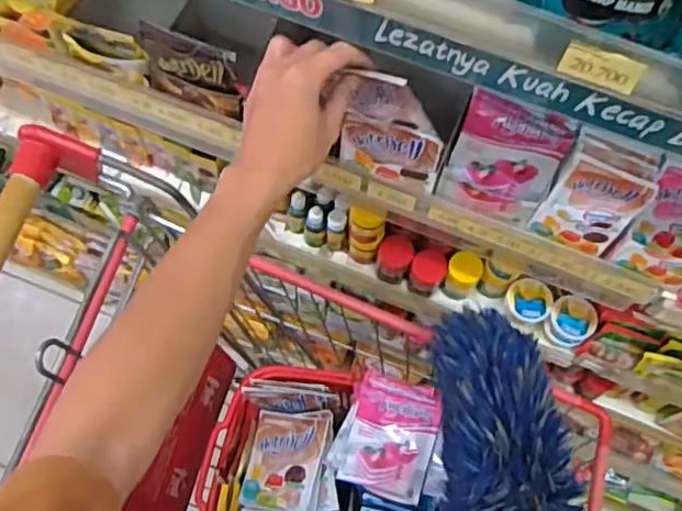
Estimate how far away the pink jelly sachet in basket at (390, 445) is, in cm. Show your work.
Edges: (407, 383), (371, 494)
Physical size ≈ 13.7 cm
Size in pixels = √((407 − 371)² + (494 − 383)²) = 117 px
Focal length ≈ 660 px
Distance = focal length × physical size / size in pixels = 660 × 13.7 / 117 = 77.3 cm
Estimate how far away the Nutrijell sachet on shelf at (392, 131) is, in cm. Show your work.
Edges: (345, 115), (444, 145)
Physical size ≈ 9.3 cm
Size in pixels = √((444 − 345)² + (145 − 115)²) = 103 px
Distance = focal length × physical size / size in pixels = 660 × 9.3 / 103 = 59.6 cm
